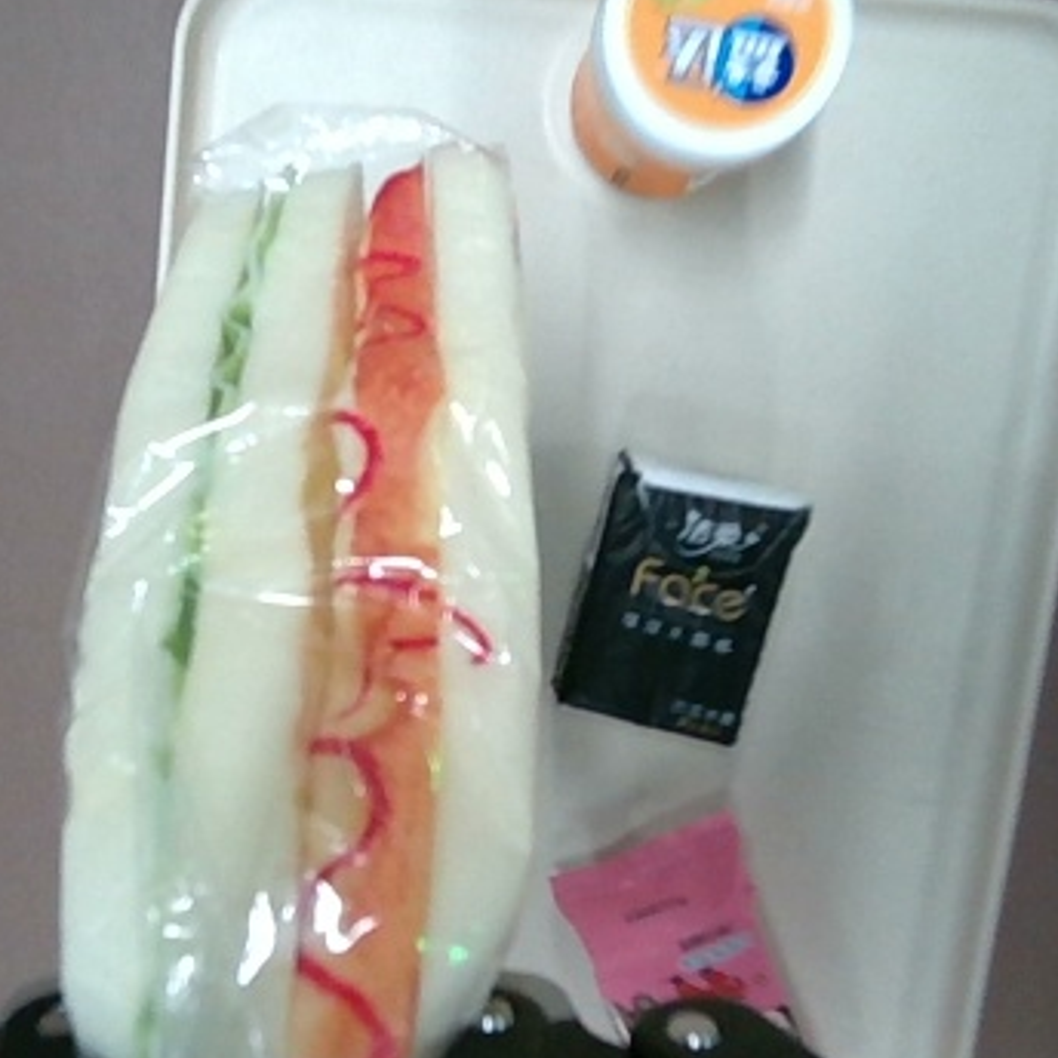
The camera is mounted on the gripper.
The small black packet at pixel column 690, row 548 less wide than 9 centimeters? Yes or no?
Yes.
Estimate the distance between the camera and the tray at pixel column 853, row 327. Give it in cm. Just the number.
33.8
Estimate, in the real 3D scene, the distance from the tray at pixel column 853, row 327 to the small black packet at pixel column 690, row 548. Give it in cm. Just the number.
8.3
